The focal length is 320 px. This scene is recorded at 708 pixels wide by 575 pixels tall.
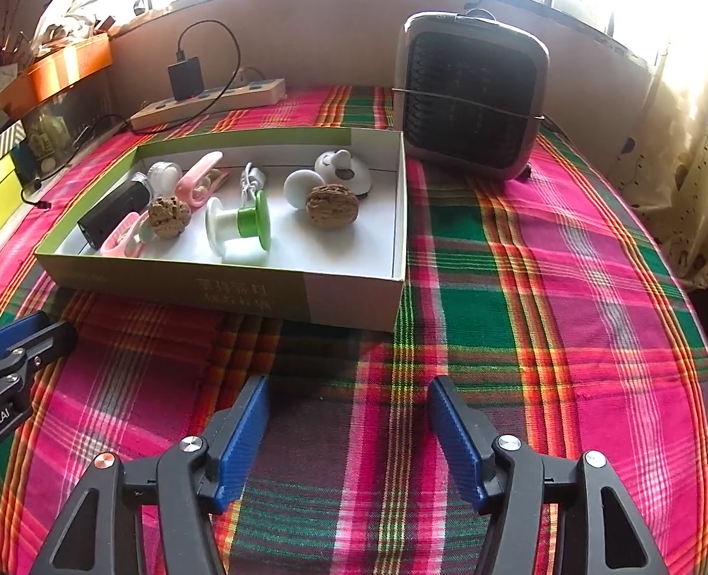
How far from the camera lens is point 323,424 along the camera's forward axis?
0.371ft

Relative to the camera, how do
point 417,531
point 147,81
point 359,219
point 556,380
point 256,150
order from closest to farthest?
point 417,531 → point 556,380 → point 359,219 → point 256,150 → point 147,81

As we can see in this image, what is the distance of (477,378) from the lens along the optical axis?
126 millimetres

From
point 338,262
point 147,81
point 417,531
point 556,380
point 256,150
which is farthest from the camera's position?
point 147,81

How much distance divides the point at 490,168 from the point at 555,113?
1.255 ft

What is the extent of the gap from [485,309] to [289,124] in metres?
0.286

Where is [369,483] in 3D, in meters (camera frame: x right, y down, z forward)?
(0.006, 0.071, 0.098)

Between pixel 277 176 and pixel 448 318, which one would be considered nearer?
pixel 448 318

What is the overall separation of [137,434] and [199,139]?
222 millimetres

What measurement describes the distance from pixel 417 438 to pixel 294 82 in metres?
0.537

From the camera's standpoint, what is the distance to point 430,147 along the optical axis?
225 mm

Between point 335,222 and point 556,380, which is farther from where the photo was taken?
point 335,222

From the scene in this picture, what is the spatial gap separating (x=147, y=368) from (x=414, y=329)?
129 mm

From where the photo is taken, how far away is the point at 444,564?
0.249 ft

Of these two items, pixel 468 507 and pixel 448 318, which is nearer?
pixel 468 507

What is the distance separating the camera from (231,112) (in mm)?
357

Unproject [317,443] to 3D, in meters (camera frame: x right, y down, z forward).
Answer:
(-0.014, 0.059, 0.108)

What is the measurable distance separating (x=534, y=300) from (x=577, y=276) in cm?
5.0

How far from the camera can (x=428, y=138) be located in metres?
0.220

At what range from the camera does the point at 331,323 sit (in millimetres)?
139

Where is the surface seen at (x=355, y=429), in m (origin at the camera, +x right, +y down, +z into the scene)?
(0.001, 0.054, 0.112)

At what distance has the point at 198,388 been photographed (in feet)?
0.394

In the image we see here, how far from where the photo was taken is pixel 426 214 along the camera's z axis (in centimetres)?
20.0
